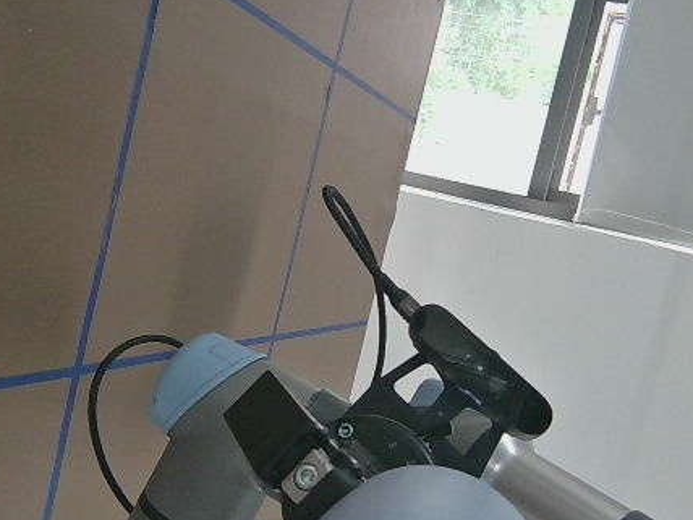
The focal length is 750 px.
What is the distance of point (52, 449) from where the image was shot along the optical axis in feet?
2.357

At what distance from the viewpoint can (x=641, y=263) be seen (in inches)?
90.15

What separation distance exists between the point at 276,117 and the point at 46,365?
0.420 metres

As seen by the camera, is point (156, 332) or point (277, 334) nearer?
point (156, 332)

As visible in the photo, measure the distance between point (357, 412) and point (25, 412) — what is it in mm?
399

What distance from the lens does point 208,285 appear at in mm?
899

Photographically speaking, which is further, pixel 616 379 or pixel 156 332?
pixel 616 379

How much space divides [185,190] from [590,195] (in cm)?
189.7

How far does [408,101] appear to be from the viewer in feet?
4.459

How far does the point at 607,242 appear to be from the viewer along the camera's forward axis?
2.333 meters

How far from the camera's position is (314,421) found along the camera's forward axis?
38.8cm

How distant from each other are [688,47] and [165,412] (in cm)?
231.0

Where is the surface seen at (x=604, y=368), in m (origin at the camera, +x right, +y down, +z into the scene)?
(0.811, 0.341, 2.328)

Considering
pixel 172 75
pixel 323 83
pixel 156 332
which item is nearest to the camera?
pixel 172 75

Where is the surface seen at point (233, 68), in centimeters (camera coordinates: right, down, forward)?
(-12.3, -21.0, 83.7)

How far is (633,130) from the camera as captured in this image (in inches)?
93.72

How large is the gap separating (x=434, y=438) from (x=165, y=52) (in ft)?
1.602

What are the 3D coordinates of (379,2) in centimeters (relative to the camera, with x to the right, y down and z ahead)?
(5.0, -38.7, 114.0)

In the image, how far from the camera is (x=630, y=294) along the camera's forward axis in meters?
2.300

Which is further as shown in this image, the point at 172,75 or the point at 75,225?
the point at 172,75

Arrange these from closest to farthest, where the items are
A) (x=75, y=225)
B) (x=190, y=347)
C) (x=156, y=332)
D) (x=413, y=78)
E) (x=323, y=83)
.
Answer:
1. (x=190, y=347)
2. (x=75, y=225)
3. (x=156, y=332)
4. (x=323, y=83)
5. (x=413, y=78)

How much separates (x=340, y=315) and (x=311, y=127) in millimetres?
390

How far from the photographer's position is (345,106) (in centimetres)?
112.2
